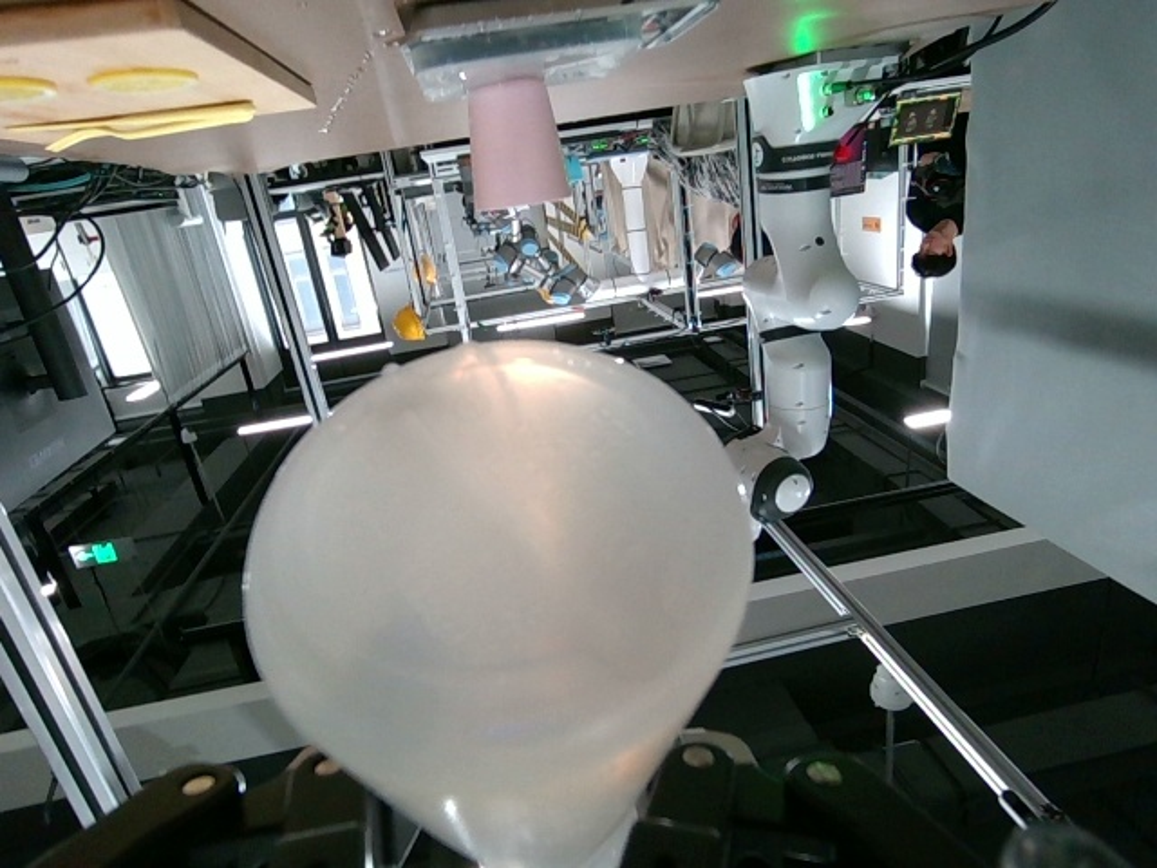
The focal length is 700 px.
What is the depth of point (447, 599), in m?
0.10
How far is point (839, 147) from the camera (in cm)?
106.8
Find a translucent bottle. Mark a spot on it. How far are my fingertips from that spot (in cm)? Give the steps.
Where the fingertips would meet: pixel (536, 691), depth: about 16.4 cm
Translucent bottle: pixel (498, 586), depth: about 9.7 cm
Ahead = object depth - fingertip depth = 9.7 - 16.4 = -6.7 cm
Right of the fingertips: about -0.1 cm
Down from the fingertips: about -3.9 cm
Straight-line distance = sqrt(ahead^2 + right^2 + down^2) = sqrt((-6.7)^2 + (-0.1)^2 + (-3.9)^2) = 7.8 cm
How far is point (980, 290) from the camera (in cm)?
185.4
